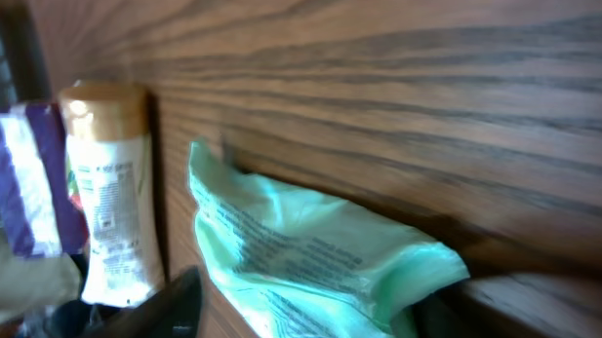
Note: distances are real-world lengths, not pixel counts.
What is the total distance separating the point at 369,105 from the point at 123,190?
0.600 feet

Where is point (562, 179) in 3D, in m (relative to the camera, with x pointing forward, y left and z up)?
(0.064, -0.054, -0.002)

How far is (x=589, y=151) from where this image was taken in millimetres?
60

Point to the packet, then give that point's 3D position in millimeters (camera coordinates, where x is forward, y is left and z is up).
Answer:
[314, 256], at (96, -4, -26)

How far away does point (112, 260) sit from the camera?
235 millimetres

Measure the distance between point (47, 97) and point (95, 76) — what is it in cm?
32.4

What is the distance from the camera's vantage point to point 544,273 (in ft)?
0.232

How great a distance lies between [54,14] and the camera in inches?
14.34

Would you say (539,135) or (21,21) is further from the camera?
(21,21)

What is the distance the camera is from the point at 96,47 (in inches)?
10.89

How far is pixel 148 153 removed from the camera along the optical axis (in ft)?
0.715

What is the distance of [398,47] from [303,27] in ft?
0.117

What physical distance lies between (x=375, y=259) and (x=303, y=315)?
29 mm

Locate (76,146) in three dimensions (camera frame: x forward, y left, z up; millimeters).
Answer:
(193, 138, 14)

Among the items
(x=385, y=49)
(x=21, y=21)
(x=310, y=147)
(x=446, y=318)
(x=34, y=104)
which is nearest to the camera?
(x=446, y=318)

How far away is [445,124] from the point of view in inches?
3.10

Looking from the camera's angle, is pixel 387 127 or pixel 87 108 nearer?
pixel 387 127

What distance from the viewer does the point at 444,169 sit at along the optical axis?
0.082m

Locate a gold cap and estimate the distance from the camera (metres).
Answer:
(107, 110), 0.185 metres
